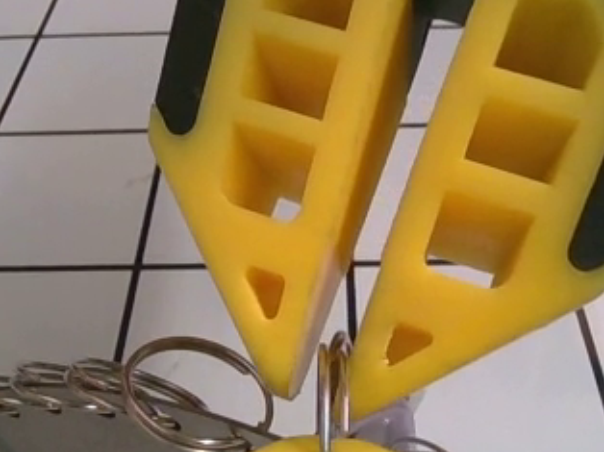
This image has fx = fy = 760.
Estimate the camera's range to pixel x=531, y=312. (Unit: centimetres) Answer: 8.9 centimetres
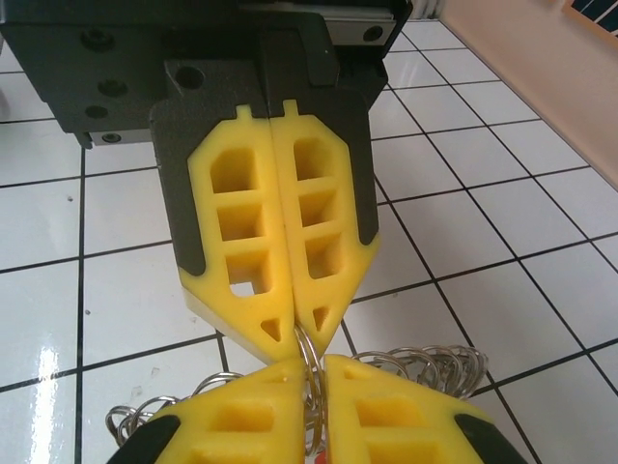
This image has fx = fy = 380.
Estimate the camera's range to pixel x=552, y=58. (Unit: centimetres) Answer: 55.6 centimetres
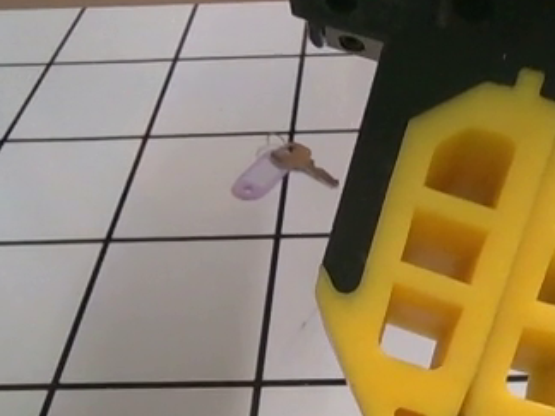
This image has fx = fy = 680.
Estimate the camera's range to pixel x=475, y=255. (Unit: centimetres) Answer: 9.4 centimetres
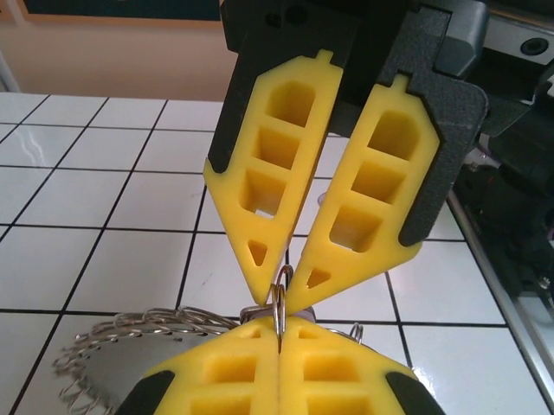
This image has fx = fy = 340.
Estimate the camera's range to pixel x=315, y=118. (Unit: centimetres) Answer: 8.6 centimetres
